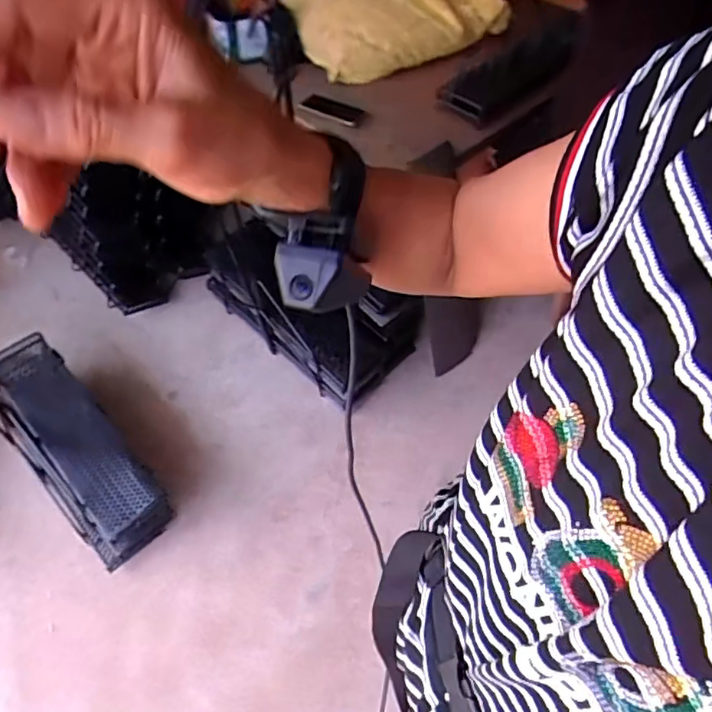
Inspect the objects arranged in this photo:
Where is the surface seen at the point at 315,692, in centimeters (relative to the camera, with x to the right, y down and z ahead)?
(-8.2, 67.0, 113.9)

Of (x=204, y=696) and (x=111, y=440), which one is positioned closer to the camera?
(x=204, y=696)

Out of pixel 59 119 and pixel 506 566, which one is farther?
pixel 506 566

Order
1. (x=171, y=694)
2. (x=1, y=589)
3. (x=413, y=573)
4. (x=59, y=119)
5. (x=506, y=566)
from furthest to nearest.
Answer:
(x=1, y=589) → (x=171, y=694) → (x=413, y=573) → (x=506, y=566) → (x=59, y=119)

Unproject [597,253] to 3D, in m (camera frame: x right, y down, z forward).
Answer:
(0.107, -0.045, 0.261)

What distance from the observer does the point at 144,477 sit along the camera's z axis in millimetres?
1183

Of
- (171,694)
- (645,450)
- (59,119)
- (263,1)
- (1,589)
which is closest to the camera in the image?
(59,119)

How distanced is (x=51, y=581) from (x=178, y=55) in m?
1.328

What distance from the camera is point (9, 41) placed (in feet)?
0.618

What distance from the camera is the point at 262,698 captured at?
1121 millimetres

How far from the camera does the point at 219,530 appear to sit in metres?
1.303

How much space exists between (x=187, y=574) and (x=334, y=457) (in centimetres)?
43.0

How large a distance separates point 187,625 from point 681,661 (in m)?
1.172

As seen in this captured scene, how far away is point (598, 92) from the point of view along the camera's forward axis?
5.676ft

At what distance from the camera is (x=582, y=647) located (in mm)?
224

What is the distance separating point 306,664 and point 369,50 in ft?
4.504

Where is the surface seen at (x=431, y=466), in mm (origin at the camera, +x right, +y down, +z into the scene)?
(187, 279, 1452)

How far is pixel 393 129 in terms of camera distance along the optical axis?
4.116ft

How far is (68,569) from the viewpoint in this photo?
1245 mm

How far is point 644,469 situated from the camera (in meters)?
0.217

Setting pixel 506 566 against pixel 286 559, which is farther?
pixel 286 559

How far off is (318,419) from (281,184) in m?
1.264
